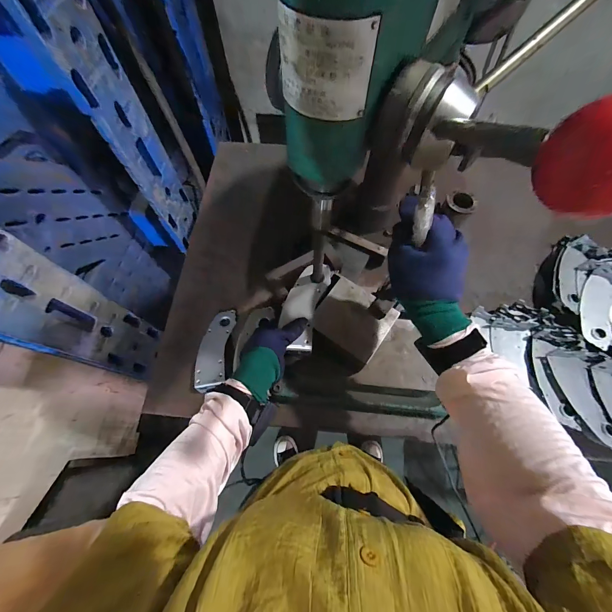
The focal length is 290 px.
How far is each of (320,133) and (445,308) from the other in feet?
0.75

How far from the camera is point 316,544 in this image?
22.0 cm

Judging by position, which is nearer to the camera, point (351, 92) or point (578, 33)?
point (351, 92)

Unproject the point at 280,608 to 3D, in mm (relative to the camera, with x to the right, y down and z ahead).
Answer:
(-16, 184, 177)

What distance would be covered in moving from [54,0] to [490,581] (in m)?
0.89

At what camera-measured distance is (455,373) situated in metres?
0.32

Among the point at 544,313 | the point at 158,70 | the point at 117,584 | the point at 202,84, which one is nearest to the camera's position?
the point at 117,584

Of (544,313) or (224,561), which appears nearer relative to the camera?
(224,561)

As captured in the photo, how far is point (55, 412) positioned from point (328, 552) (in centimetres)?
87.6

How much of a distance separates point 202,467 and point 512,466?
12.92 inches

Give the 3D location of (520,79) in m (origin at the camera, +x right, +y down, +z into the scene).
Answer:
(0.639, -0.676, 0.871)

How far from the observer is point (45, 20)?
44.7cm

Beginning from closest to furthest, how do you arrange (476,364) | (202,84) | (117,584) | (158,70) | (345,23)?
(345,23) → (117,584) → (476,364) → (158,70) → (202,84)

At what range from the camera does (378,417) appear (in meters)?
0.60

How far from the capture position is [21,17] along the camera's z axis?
0.43 meters

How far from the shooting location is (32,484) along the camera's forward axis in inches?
28.23

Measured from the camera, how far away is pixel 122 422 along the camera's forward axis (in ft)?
3.55

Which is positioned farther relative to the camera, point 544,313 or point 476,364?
point 544,313

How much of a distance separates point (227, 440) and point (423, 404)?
0.37m

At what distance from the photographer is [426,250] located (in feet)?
1.12

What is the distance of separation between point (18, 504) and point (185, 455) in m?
0.69

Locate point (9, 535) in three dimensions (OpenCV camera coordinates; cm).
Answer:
(-67.8, 52.4, 66.8)

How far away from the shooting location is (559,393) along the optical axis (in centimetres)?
56.1
